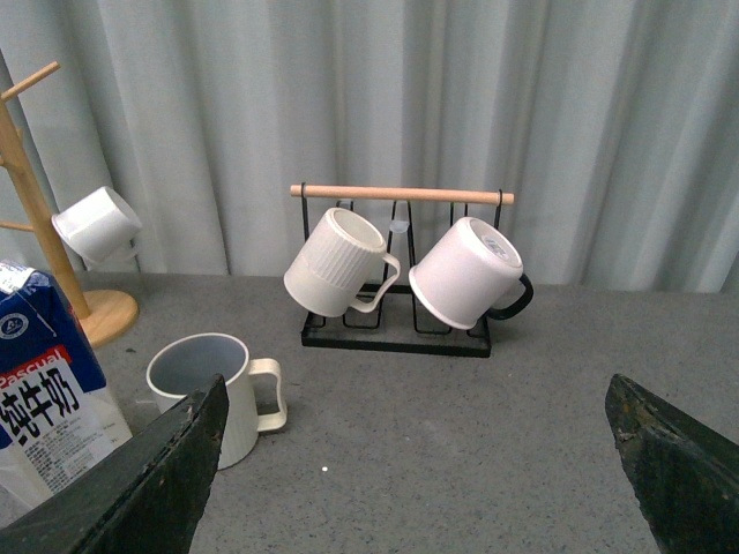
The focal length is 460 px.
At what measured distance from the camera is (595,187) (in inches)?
24.35

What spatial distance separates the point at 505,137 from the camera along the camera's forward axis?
1.965 ft

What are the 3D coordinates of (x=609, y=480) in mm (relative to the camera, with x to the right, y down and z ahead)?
(209, 174, 398)

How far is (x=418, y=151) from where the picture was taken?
623 millimetres

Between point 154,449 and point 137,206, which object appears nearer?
point 154,449

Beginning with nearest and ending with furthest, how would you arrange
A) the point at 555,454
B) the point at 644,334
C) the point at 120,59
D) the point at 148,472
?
the point at 148,472, the point at 555,454, the point at 120,59, the point at 644,334

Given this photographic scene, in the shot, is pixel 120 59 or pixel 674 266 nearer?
pixel 120 59

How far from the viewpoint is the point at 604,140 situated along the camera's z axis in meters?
0.58

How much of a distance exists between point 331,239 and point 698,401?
0.42 metres

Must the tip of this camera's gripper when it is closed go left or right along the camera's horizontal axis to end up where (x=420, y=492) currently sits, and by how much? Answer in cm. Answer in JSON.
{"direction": "right", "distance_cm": 3.5}

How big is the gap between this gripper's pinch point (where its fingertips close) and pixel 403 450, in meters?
0.35

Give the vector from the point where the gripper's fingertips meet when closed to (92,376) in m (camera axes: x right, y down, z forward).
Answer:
(-0.208, 0.046, 0.229)

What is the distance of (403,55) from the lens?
0.54 m

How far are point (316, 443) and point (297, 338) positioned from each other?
0.545 ft

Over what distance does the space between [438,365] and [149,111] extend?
1.550 feet

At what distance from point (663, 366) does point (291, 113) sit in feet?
1.77

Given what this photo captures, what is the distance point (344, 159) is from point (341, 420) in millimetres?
357

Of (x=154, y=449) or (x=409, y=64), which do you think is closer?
(x=154, y=449)

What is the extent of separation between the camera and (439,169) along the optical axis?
65.1 cm

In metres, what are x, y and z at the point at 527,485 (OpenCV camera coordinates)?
(0.136, 0.176, 0.395)

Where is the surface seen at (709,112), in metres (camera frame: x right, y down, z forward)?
(0.410, -0.205, 0.550)

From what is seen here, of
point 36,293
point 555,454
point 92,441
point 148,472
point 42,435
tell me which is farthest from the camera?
point 555,454

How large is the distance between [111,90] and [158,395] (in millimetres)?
439

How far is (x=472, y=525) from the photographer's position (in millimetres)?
364

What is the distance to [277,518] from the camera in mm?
370

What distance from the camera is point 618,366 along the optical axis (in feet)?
1.73

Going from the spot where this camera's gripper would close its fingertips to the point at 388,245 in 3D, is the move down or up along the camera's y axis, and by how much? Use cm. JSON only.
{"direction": "up", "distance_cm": 6.6}
